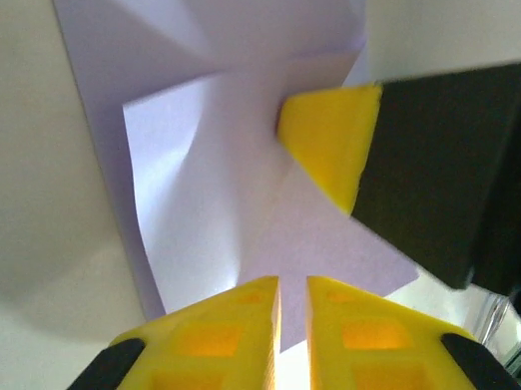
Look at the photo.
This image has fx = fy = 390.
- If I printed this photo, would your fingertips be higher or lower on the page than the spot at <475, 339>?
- Higher
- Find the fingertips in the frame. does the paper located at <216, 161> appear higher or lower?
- Higher
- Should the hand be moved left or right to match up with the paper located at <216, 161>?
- Left
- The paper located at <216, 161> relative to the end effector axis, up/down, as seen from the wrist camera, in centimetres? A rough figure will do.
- 2 cm up
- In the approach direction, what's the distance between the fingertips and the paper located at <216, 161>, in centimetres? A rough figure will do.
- 4 cm
